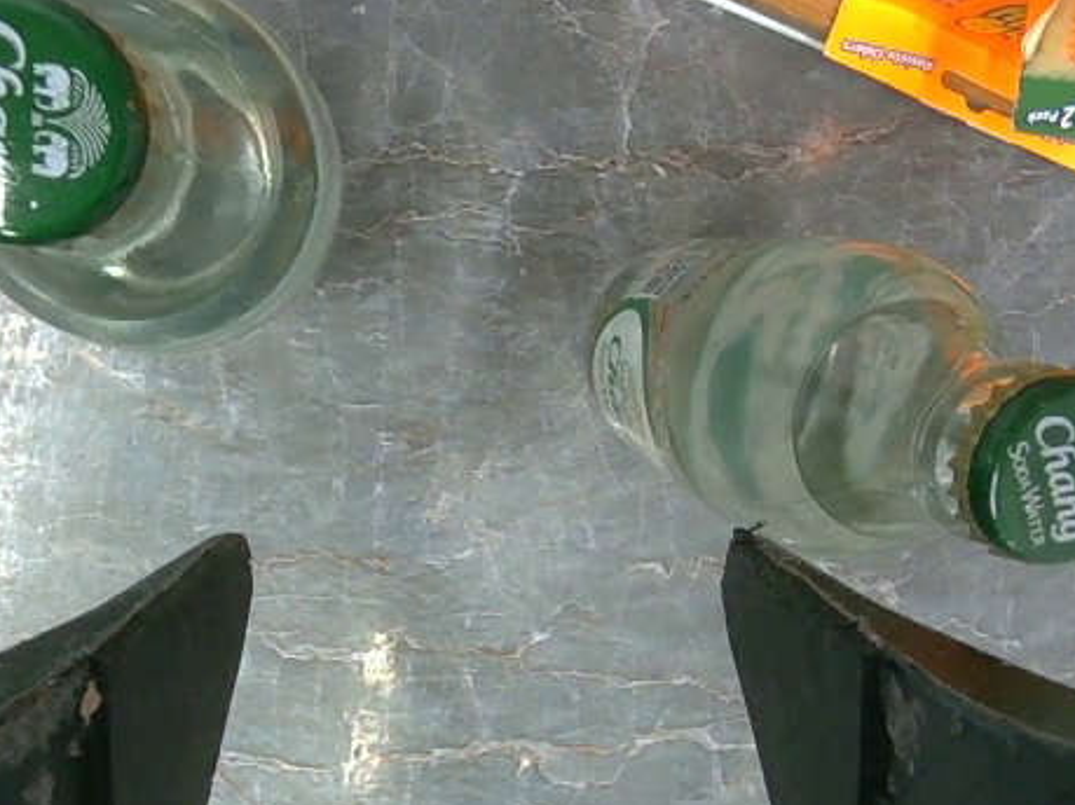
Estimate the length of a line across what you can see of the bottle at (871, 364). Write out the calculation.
Real span: about 5.6 cm
Endpoints: (865, 548), (875, 244)
Span in the image = sqrt((875 - 865)^2 + (548 - 244)^2) = 304 px
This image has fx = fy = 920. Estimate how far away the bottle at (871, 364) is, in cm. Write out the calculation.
Distance = focal length * real span / span in the image = 920 * 5.6 / 304 = 16.9 cm
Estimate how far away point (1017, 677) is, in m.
0.088
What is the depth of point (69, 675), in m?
0.091
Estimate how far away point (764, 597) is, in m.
0.129
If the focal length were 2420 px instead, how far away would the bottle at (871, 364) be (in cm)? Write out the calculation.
Distance = focal length * real span / span in the image = 2420 * 5.6 / 304 = 44.6 cm
